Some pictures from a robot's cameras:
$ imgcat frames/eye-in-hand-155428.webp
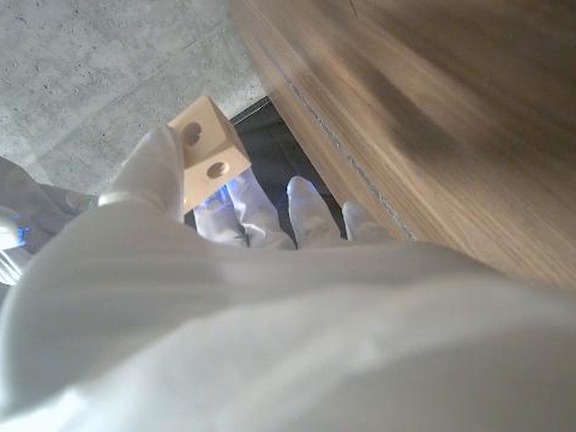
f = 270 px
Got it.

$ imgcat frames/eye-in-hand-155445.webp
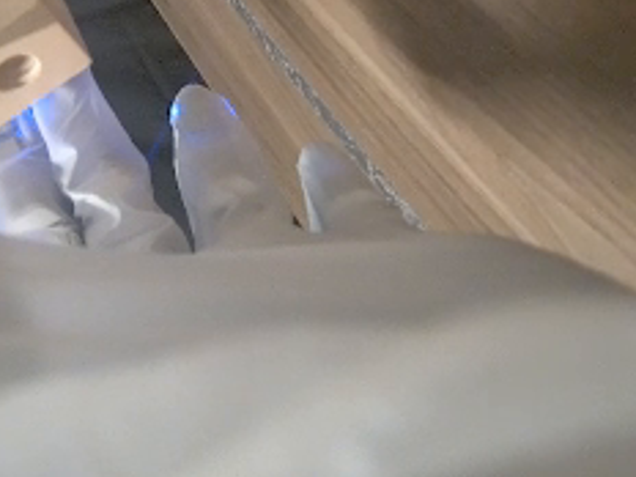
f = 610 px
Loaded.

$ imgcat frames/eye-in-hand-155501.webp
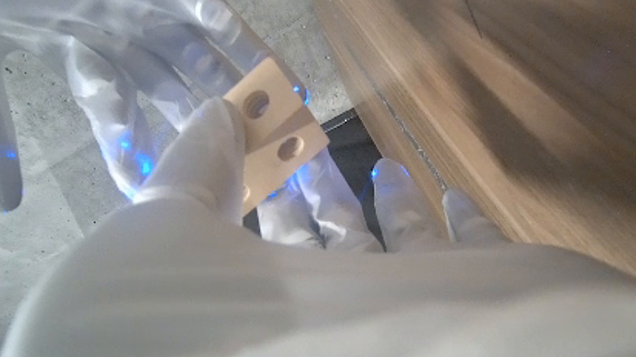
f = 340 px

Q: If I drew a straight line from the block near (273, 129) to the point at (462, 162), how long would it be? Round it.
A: 18 centimeters
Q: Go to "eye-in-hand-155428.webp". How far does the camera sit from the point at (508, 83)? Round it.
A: Approximately 11 centimeters.
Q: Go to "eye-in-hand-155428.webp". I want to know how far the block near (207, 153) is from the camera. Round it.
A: Roughly 13 centimeters from the viewpoint.
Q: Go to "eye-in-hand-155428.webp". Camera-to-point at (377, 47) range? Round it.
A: Roughly 18 centimeters.
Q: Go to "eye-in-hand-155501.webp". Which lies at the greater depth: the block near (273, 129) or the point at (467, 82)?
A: That's the point at (467, 82).
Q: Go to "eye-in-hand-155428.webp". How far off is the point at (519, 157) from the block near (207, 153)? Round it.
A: Close to 14 centimeters.
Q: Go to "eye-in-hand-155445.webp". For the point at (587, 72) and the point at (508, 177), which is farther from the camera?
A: The point at (508, 177).
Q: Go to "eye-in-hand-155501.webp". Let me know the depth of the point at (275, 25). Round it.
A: Its depth is about 75 centimeters.
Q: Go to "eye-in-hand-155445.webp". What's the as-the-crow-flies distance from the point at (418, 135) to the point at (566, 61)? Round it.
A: That's roughly 9 centimeters.
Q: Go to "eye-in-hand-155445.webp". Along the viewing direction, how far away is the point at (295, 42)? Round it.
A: Approximately 32 centimeters.
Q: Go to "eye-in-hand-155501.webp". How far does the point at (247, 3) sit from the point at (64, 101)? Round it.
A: Looks like 39 centimeters.
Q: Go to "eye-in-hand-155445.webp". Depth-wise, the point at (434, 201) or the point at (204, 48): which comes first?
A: The point at (434, 201) sits closer.
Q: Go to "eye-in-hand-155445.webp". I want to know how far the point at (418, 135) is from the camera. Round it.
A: Roughly 25 centimeters.
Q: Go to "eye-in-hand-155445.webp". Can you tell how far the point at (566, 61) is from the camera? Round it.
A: Depth: 16 centimeters.
